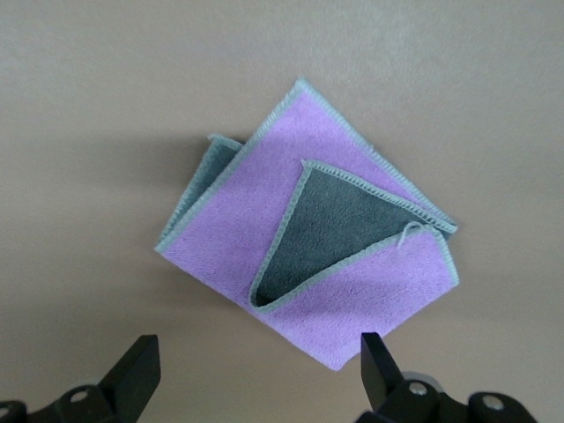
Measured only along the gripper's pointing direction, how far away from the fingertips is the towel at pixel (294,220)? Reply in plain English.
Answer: The approach depth from the fingertips to the towel at pixel (294,220) is about 61 millimeters.
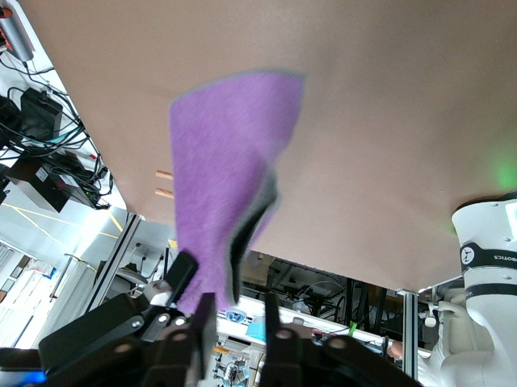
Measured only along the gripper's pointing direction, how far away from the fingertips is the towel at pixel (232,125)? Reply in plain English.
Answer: The approach depth from the fingertips to the towel at pixel (232,125) is about 112 millimeters.
